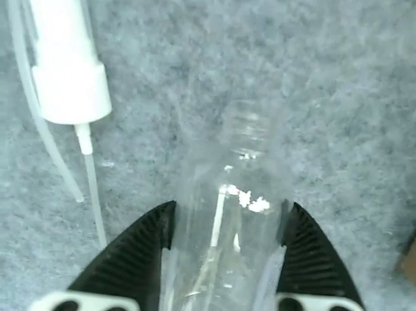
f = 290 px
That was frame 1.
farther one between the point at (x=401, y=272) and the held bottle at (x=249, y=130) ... the point at (x=401, y=272)
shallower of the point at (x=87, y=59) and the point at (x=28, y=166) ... the point at (x=87, y=59)
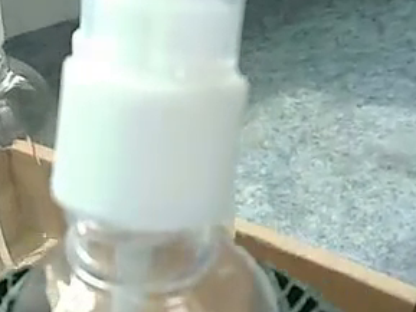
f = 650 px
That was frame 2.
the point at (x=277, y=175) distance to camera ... 27.9 centimeters
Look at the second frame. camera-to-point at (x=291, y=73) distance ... 33.8 centimeters
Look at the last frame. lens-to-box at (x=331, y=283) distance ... 18.9 centimeters
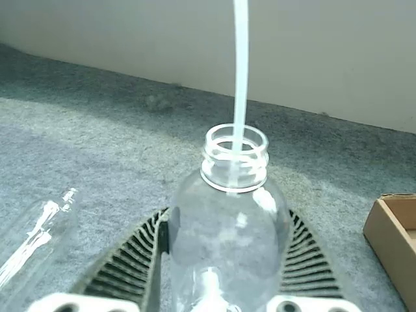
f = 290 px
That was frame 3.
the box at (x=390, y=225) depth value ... 22.8 centimeters
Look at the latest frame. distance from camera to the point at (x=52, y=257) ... 23.4 centimeters
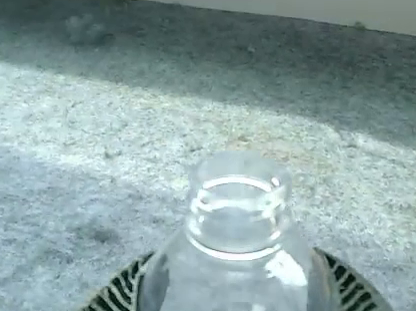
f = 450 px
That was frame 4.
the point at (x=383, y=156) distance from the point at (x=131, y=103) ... 18.5 centimeters
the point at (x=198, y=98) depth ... 34.7 centimeters
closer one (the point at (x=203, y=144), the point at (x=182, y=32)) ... the point at (x=203, y=144)
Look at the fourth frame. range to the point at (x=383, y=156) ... 29.4 centimeters
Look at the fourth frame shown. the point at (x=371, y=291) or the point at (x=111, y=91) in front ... the point at (x=371, y=291)
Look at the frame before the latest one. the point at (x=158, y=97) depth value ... 43.6 centimeters
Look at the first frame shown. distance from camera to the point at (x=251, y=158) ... 11.4 centimeters
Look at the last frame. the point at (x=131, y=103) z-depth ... 34.5 centimeters
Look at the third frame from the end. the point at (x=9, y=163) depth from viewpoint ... 18.2 centimeters
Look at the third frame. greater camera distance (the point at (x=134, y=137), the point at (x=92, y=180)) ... the point at (x=134, y=137)
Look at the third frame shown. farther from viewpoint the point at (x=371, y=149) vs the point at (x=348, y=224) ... the point at (x=371, y=149)
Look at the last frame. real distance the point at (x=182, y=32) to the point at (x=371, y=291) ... 36.4 centimeters
